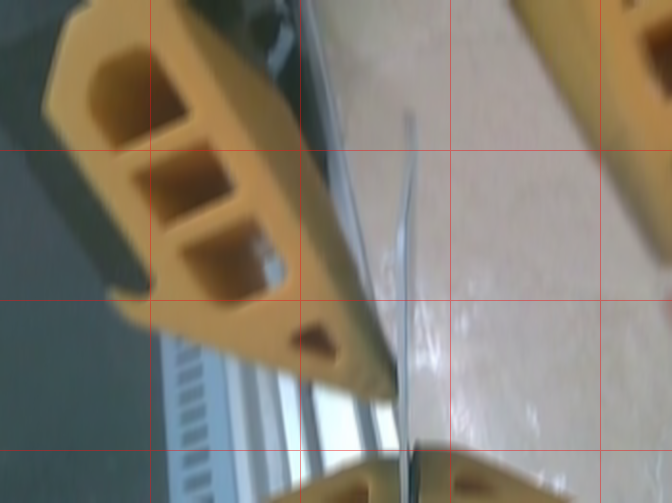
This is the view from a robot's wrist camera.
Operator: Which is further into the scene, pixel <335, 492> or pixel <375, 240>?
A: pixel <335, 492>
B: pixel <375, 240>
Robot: B
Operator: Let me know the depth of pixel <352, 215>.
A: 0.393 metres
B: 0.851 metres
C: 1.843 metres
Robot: A
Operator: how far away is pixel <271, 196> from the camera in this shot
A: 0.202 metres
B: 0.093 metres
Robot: B
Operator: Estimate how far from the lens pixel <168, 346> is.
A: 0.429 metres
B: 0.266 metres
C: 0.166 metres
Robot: A
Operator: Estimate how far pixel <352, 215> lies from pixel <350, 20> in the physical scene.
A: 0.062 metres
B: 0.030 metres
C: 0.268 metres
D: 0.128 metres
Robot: D
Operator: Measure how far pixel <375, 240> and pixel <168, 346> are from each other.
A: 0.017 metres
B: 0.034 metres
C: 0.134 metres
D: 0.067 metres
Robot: C
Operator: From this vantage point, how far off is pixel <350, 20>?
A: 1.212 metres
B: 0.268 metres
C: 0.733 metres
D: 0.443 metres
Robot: D
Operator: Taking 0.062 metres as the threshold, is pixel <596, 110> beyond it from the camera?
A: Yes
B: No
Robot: A
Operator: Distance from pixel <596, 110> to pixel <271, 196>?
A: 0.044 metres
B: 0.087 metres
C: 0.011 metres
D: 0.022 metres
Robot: A
